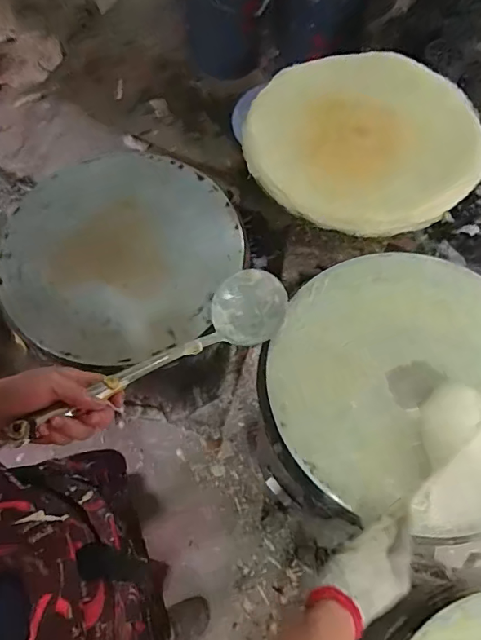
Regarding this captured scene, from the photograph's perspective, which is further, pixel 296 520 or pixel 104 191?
pixel 296 520

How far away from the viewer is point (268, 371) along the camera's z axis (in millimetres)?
656

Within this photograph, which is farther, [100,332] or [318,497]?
[100,332]

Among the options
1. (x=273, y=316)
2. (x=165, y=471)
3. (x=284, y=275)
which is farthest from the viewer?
(x=165, y=471)

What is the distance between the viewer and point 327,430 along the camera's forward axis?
0.648 meters

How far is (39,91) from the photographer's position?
1988mm

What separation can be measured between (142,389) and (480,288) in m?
0.616

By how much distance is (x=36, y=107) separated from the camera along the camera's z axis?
6.610 ft

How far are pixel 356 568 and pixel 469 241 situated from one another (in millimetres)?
1570

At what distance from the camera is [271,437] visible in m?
0.666

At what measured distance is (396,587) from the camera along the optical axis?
483mm

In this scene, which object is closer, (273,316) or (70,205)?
(273,316)

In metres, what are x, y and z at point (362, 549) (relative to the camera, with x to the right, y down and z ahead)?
(0.125, 0.237, 0.498)

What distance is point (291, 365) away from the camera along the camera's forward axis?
26.62 inches

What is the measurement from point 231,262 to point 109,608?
0.489m

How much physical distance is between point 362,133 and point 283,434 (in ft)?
1.717

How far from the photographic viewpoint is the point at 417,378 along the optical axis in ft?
2.166

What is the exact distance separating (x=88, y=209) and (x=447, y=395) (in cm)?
64.8

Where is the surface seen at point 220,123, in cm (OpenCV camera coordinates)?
(-7.5, -70.4, 171.5)

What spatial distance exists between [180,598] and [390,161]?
1.195 meters

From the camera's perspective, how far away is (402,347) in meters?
0.694

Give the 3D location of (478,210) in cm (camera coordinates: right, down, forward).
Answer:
(86.4, -39.9, 181.5)

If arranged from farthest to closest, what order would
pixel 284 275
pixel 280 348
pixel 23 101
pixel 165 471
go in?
pixel 23 101 > pixel 165 471 > pixel 284 275 > pixel 280 348
